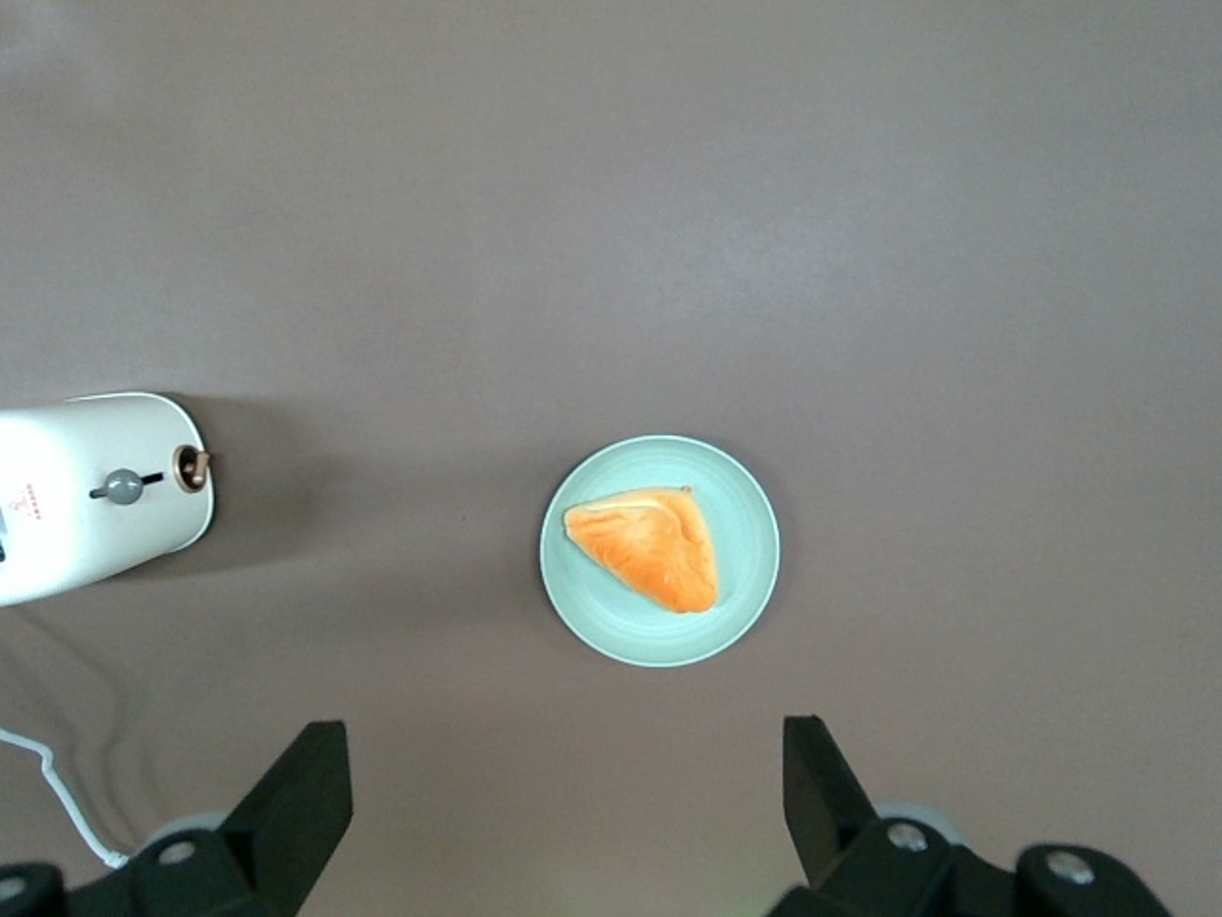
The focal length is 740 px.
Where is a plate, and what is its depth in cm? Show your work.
Pixel: (631, 629)
Edge pixels: (541, 551), (779, 551)
Apparent size = 779 - 541 = 238 px
Actual size ≈ 20.0 cm
Depth = focal length × actual size / apparent size = 740 × 20.0 / 238 = 62.2 cm
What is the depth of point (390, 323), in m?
0.61
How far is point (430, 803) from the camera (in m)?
0.67
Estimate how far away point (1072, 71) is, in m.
0.58
